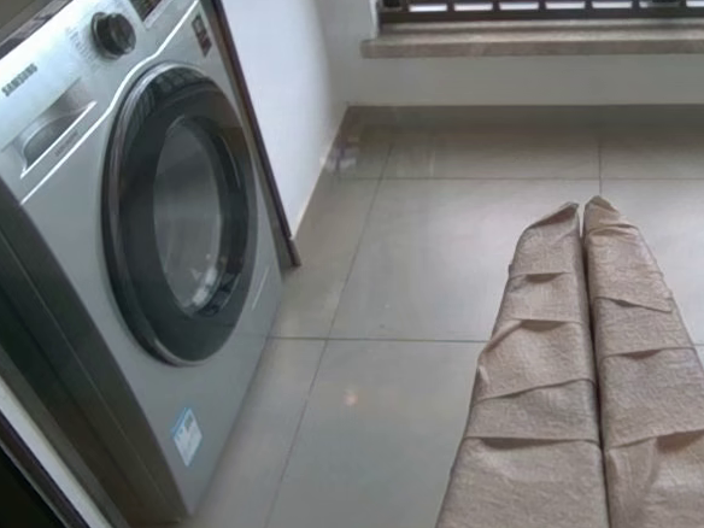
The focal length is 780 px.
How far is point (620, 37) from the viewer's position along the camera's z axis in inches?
77.39

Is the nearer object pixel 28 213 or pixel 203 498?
pixel 28 213

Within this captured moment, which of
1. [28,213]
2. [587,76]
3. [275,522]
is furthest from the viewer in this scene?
[587,76]

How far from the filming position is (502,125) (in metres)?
2.197

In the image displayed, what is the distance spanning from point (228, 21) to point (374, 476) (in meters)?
0.901

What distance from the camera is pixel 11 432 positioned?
0.864 m

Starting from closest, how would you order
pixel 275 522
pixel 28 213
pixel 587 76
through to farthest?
pixel 28 213, pixel 275 522, pixel 587 76

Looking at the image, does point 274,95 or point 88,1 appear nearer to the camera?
point 88,1

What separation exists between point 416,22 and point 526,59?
328 millimetres

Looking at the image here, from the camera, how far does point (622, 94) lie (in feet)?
6.812

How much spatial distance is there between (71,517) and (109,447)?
0.346m

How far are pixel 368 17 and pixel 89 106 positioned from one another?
3.811ft

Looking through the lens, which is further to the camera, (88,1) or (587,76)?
(587,76)

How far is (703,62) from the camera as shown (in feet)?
6.392

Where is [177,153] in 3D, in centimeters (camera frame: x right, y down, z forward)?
(-26.5, -17.2, 131.3)

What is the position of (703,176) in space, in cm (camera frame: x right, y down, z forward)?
(90.9, -22.6, 188.3)

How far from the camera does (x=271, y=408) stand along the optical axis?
5.288ft

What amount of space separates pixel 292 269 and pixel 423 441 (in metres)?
0.598

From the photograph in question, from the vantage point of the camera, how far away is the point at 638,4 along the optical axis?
2.011 metres

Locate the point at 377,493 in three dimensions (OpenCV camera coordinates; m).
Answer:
(0.052, 0.418, 1.415)

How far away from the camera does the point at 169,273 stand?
1273 mm

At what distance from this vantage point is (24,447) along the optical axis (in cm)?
88.7

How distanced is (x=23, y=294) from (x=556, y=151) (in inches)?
55.76
